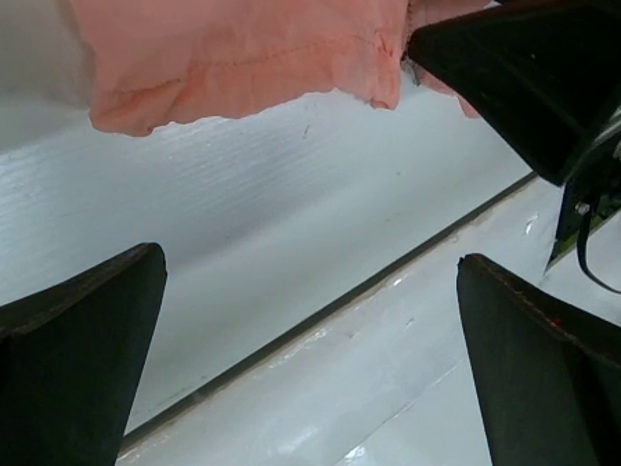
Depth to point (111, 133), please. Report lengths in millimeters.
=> 186 millimeters or so.
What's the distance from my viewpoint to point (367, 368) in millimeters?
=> 355 millimeters or so.
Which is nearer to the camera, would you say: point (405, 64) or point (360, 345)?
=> Looks like point (405, 64).
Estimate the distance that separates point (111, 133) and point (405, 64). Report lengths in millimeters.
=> Estimated: 143 millimeters.
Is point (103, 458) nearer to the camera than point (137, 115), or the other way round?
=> Point (103, 458) sits closer.
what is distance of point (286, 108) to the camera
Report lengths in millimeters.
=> It's roughly 227 millimeters from the lens.
